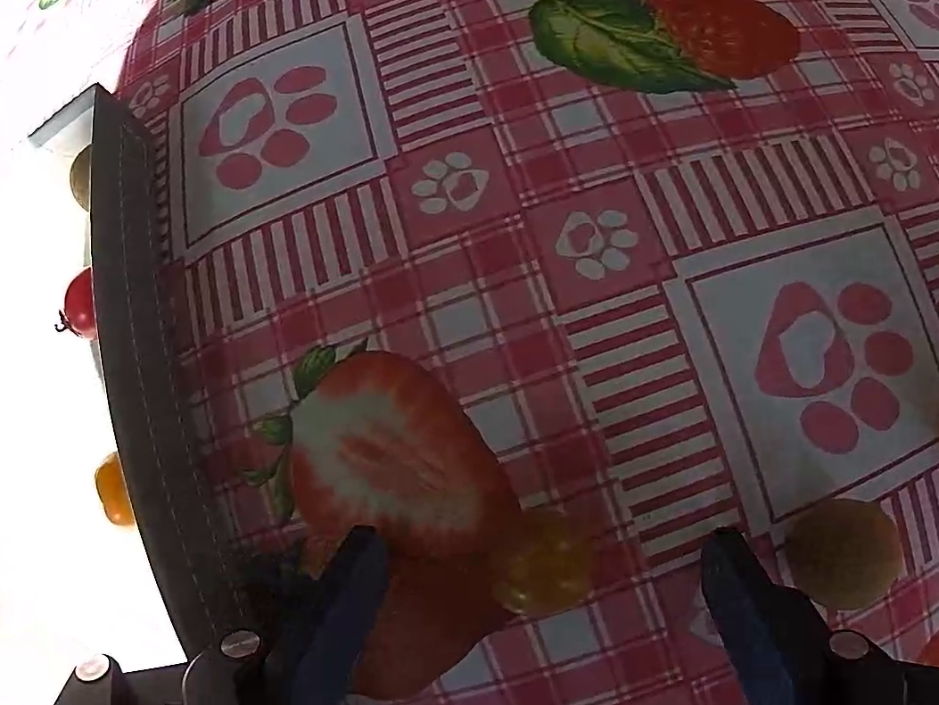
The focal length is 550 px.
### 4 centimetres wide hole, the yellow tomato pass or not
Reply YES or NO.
YES

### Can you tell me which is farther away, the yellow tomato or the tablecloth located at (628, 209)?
The tablecloth

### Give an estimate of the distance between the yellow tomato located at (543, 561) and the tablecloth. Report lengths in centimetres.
8.6 centimetres

